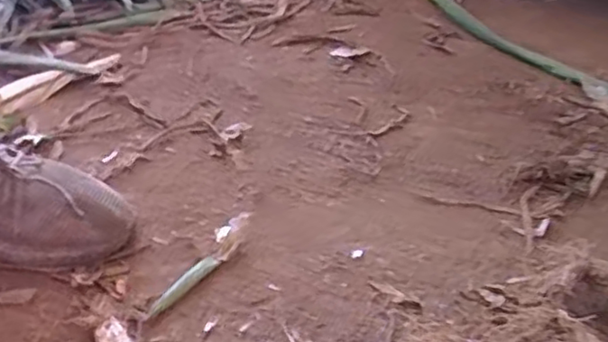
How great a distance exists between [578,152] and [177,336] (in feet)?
1.482

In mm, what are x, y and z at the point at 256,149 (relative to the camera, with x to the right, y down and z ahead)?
(-49, -23, 689)

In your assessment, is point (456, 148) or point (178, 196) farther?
point (456, 148)

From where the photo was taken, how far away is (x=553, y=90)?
78.8 centimetres

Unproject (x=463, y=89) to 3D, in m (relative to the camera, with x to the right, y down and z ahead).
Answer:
(0.192, -0.098, 0.791)

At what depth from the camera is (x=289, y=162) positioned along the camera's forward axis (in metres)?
0.675

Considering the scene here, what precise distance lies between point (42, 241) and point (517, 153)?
0.464 m

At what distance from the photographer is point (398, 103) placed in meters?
0.769

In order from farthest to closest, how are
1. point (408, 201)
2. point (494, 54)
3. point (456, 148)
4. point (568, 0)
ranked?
point (568, 0) > point (494, 54) > point (456, 148) > point (408, 201)

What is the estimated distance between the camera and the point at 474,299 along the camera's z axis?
1.741ft

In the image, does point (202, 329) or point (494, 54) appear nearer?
point (202, 329)

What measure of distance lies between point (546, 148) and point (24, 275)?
52.1cm

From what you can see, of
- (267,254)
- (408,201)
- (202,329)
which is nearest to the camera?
(202,329)

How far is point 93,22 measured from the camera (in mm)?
909

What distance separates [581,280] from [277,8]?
63.7 centimetres

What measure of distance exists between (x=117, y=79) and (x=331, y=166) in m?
0.302

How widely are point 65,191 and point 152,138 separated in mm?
163

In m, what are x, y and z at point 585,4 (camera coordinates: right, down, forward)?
(0.440, -0.261, 1.017)

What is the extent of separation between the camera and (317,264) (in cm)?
55.9

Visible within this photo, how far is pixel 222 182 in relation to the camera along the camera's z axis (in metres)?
0.646

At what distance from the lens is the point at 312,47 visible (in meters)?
0.884

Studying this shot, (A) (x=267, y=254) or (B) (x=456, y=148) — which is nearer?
(A) (x=267, y=254)

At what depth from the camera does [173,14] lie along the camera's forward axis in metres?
0.946
